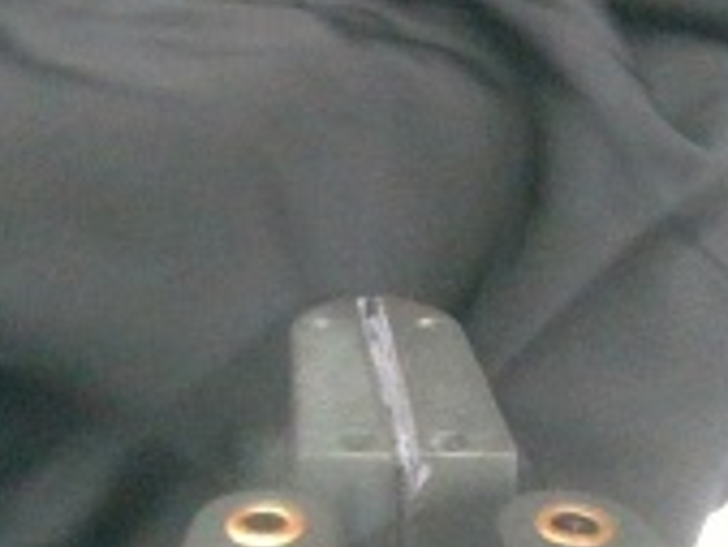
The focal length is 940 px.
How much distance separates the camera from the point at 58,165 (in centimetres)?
12.4

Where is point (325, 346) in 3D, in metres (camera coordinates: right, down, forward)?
(-0.004, 0.008, 0.099)

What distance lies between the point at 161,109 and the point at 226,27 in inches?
1.30

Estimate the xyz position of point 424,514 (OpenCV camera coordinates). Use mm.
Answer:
(5, 20, 78)

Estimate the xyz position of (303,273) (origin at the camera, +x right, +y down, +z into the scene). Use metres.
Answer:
(-0.009, 0.000, 0.129)

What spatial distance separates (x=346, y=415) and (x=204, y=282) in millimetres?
45

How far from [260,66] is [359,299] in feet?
0.168

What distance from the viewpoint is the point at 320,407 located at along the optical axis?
0.284 ft

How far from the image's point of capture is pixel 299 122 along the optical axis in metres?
0.143

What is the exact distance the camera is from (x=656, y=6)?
181mm

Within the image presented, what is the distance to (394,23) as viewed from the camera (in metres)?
0.170

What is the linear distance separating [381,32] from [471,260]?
0.160ft

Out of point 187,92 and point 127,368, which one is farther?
point 187,92

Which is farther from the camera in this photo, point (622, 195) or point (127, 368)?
point (622, 195)

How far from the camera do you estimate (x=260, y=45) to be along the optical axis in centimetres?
16.0

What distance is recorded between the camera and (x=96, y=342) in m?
0.114

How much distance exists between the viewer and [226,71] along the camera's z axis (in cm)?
14.9

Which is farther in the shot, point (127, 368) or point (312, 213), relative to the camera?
point (312, 213)

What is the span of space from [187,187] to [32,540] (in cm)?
5.2

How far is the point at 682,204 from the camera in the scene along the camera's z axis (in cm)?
15.5
